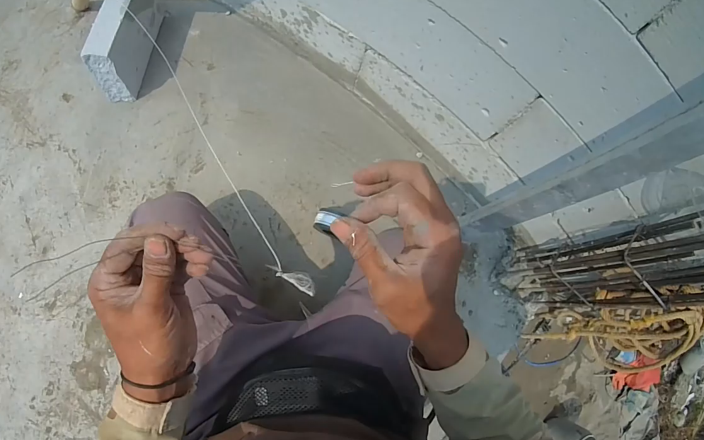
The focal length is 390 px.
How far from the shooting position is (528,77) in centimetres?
52.1

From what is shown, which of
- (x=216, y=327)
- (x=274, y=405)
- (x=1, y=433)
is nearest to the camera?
(x=274, y=405)

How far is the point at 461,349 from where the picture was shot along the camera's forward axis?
0.311m

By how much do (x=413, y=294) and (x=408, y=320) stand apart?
0.025 metres

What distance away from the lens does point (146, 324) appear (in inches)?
9.19

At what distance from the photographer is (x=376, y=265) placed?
0.284m

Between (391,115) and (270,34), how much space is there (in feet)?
1.239

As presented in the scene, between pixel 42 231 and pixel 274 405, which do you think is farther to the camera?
pixel 42 231

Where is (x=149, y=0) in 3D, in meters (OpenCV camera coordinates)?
(-0.468, -0.574, 0.767)

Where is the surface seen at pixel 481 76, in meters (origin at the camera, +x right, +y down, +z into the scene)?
(0.224, -0.238, 0.595)

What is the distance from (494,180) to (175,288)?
695 millimetres

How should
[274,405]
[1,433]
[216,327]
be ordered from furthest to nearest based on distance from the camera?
[1,433]
[216,327]
[274,405]

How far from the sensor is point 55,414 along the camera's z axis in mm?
635

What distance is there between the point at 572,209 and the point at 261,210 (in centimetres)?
64.6

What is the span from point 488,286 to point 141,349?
32.40 inches

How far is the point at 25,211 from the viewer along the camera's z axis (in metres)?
0.717

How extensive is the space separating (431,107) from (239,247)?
50.2 cm

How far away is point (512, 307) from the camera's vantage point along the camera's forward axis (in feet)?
2.953

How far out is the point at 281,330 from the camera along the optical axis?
538 mm

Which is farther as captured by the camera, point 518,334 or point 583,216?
point 518,334

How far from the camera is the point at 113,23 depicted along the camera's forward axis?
2.158 ft

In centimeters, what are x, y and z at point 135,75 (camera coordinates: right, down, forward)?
(-50.2, -36.7, 78.8)

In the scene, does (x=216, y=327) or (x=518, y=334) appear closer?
(x=216, y=327)
